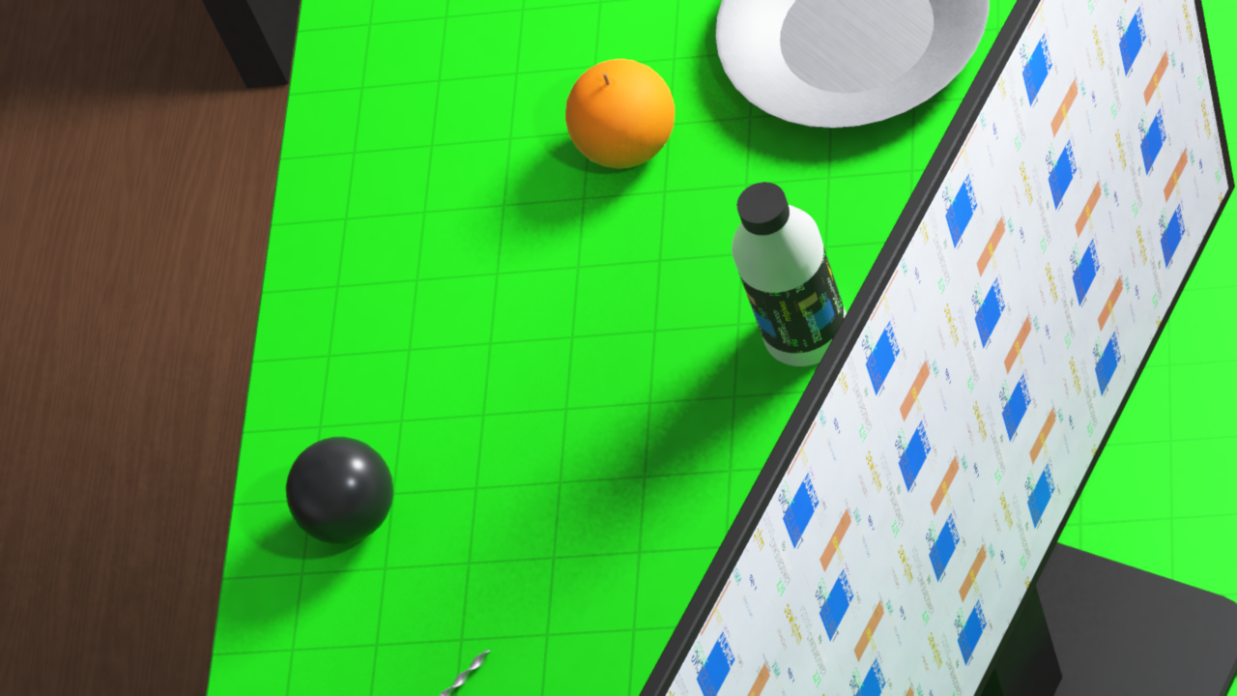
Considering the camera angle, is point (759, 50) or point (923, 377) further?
point (759, 50)

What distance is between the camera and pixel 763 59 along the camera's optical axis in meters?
2.583

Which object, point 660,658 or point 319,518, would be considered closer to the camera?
point 660,658

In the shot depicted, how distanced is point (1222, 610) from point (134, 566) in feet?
4.818

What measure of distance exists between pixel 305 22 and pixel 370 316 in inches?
10.17

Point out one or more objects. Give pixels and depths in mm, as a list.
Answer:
- ball (339, 490): 2410 mm

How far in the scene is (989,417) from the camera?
202.7cm

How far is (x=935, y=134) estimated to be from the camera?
8.296ft

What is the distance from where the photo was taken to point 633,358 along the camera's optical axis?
8.162 feet

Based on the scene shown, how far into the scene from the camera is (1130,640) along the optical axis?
7.495ft

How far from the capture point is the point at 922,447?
1.956 meters

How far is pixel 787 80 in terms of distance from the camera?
2571mm

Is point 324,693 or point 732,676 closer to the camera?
point 732,676

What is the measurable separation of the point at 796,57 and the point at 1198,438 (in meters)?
0.403

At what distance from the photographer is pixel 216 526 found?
11.576 feet

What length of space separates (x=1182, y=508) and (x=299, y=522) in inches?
21.18

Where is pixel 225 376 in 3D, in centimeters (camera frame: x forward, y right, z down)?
(361.8, -35.9, 2.6)

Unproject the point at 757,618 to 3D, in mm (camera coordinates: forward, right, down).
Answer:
(1831, 64, 125)
